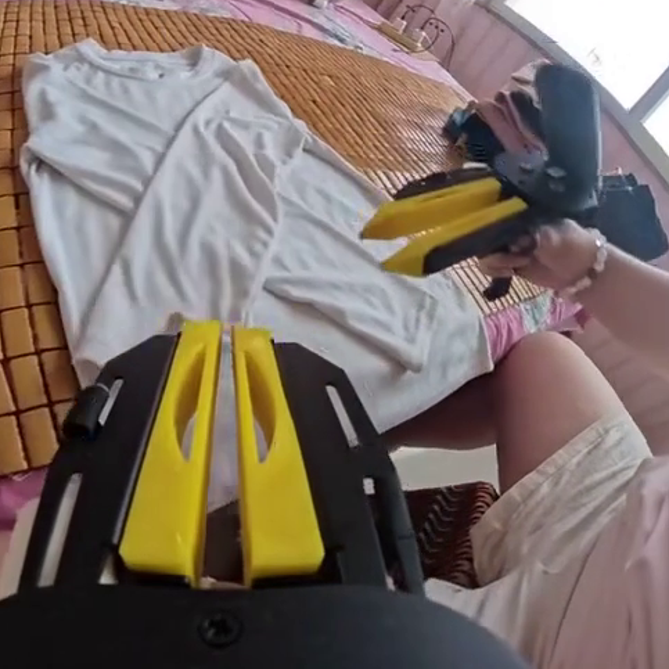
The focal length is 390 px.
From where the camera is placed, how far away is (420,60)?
1.278 meters

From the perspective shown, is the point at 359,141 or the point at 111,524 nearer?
the point at 111,524

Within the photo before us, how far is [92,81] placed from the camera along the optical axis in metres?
0.364

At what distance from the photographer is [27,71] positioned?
0.303 meters

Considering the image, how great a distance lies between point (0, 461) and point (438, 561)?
0.400 meters

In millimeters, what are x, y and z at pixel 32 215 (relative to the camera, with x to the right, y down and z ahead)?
(-250, -103, 254)

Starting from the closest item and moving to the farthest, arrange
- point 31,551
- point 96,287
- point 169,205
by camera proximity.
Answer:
point 31,551, point 96,287, point 169,205

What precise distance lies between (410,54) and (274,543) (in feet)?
5.320

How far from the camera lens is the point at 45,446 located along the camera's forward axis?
19.7 centimetres

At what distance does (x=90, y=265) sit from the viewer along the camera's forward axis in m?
0.268

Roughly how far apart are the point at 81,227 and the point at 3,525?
0.803 ft

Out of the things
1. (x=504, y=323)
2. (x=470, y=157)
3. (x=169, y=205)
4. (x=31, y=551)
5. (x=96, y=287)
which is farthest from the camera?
(x=470, y=157)

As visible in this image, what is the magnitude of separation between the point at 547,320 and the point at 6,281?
0.835m

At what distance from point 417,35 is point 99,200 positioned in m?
1.544

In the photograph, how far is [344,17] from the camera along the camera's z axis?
1.138 meters

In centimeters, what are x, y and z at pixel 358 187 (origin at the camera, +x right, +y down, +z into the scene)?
(3.9, -20.1, 52.7)

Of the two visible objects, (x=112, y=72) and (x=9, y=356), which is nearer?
(x=9, y=356)

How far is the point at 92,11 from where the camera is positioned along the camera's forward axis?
0.464m

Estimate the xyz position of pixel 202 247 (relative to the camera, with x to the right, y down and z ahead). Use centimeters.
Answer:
(-11.7, -8.0, 33.5)

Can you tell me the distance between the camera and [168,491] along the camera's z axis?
6.6cm

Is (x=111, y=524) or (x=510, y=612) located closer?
(x=111, y=524)

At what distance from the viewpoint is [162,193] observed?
0.339 meters

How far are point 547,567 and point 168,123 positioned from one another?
589 mm
